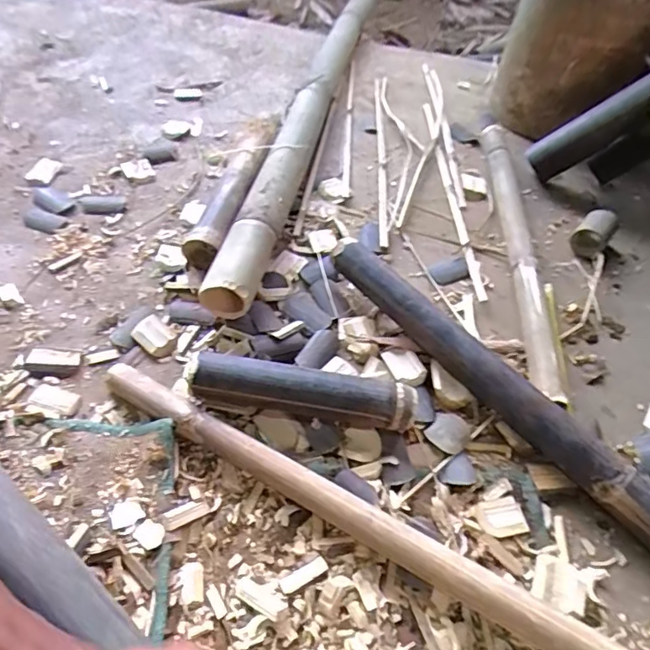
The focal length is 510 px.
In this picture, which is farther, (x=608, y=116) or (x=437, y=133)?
(x=437, y=133)

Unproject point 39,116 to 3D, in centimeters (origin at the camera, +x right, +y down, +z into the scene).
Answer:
(-53.9, -39.3, 93.6)

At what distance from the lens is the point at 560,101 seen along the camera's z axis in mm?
1016

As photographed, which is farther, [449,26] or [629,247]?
[449,26]

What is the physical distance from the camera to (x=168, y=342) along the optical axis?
0.667m

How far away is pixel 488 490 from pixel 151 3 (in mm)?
1200

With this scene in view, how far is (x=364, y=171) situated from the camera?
0.958m

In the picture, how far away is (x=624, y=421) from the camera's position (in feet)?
2.245

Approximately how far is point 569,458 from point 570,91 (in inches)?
29.41

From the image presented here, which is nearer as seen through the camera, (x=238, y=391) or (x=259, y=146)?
(x=238, y=391)

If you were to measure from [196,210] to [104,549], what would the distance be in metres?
0.531

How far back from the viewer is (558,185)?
99.0 cm

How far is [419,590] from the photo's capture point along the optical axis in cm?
52.1

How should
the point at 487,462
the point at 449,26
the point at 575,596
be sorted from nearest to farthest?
the point at 575,596
the point at 487,462
the point at 449,26

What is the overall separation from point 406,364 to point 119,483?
37.5cm

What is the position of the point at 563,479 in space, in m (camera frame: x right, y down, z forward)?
(0.280, 0.181, 0.617)

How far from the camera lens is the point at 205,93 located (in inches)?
41.58

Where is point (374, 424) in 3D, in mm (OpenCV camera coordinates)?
(57, 116, 601)

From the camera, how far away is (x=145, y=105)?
1.003 metres

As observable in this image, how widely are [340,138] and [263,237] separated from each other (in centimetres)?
40.6

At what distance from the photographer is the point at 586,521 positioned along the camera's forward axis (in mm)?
595

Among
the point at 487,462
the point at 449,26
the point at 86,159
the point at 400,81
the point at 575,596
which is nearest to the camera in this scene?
the point at 575,596

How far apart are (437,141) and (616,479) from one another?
70.9cm
